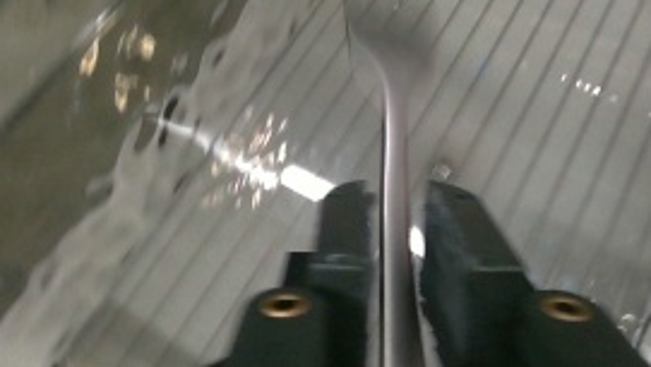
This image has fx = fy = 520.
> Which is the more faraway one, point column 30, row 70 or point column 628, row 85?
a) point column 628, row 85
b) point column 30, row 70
a)
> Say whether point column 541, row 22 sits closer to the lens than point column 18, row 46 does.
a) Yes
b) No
b)
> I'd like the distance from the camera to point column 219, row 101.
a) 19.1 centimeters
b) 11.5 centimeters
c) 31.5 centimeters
a)
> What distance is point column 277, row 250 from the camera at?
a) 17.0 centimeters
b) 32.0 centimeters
a)
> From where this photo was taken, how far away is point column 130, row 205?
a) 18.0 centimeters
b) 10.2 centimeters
a)
